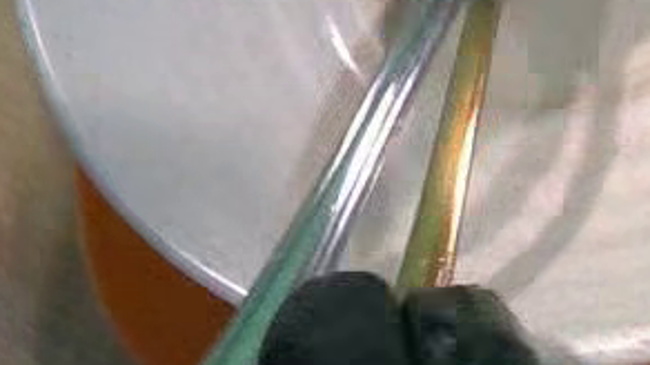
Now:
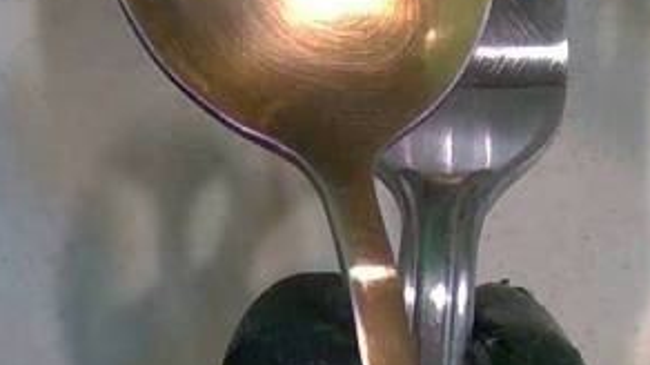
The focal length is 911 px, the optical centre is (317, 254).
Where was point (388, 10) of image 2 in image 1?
out of view
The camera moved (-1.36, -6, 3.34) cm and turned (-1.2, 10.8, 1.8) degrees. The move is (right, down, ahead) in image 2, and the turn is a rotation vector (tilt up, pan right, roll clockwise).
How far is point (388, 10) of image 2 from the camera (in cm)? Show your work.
In image 1: out of view, so can't triangulate
Depth ≈ 10.2 cm
